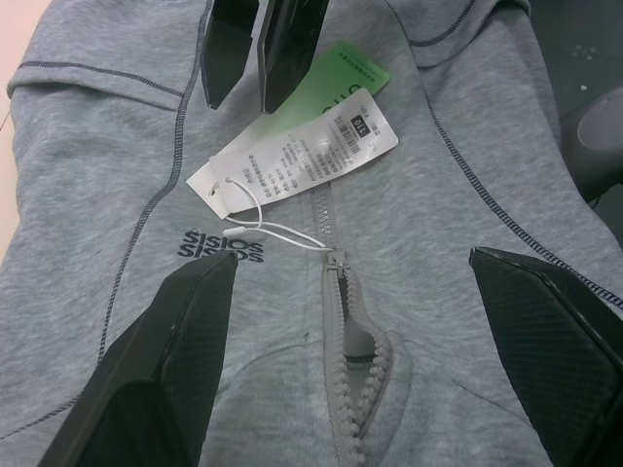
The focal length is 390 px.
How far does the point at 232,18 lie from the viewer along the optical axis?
0.19 m

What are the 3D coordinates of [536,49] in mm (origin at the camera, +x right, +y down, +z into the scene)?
(145, -120, 244)

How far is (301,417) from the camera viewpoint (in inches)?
4.68

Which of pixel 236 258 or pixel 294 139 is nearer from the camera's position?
pixel 236 258

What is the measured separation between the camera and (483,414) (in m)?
0.13

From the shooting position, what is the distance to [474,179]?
202 millimetres

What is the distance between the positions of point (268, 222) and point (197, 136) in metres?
0.08

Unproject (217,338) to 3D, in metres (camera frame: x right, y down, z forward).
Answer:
(-0.021, 0.023, 0.084)

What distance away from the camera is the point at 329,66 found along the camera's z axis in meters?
0.24

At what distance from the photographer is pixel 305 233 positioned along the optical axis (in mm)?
189

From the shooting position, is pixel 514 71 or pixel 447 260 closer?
pixel 447 260

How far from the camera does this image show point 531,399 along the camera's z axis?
7.6cm

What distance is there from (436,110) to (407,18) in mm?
73

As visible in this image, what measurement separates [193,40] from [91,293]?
0.20 metres

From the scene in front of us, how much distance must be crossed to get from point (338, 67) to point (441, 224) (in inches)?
4.72

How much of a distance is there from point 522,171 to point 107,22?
29.7 centimetres

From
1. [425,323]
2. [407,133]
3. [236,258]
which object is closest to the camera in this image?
[236,258]

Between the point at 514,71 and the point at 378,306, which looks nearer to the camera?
the point at 378,306

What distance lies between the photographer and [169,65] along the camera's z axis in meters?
0.26

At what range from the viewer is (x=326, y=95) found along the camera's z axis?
23.0cm

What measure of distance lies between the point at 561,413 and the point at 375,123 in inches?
6.97

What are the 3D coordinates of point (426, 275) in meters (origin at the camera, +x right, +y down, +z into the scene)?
(0.052, 0.018, 0.174)

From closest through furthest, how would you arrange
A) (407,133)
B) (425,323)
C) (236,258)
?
(236,258) → (425,323) → (407,133)
